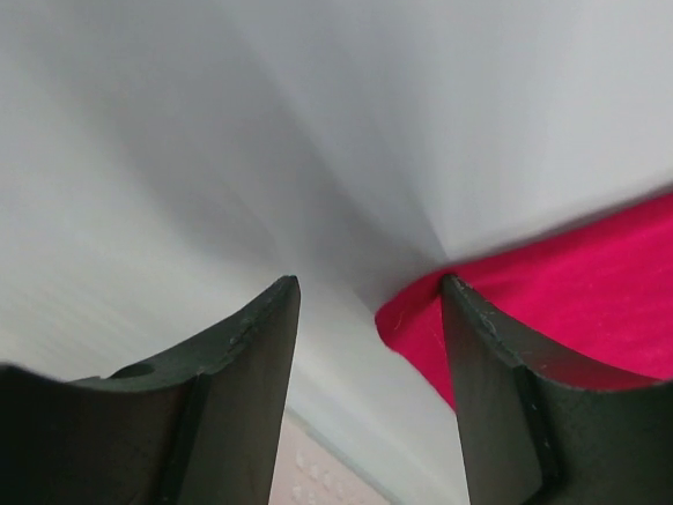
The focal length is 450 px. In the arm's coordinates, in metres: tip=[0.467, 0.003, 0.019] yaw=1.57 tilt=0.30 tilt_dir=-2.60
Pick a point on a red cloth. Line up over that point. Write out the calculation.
Red cloth: pixel (636, 290)
Going straight down, the gripper lands at: (371, 272)
Offset right in the picture ≈ 0.085 m
Offset up in the picture ≈ 0.002 m
Picture right, in the arm's axes = (cos(yaw), sin(yaw)) = (cos(1.57), sin(1.57)) = (0.001, 1.000)
Picture up, in the arm's axes = (-sin(yaw), cos(yaw)) = (-1.000, 0.001)
Move = offset right × picture right + offset up × picture up = 0.085 × (0.001, 1.000) + 0.002 × (-1.000, 0.001) = (-0.002, 0.085) m
Goal = tip + move = (0.467, 0.003) + (-0.002, 0.085) = (0.465, 0.088) m
Length of the move = √((-0.002)² + 0.085²) = 0.085 m
Lined up before the move (within 0.02 m)? 0.085 ≥ 0.02, so no
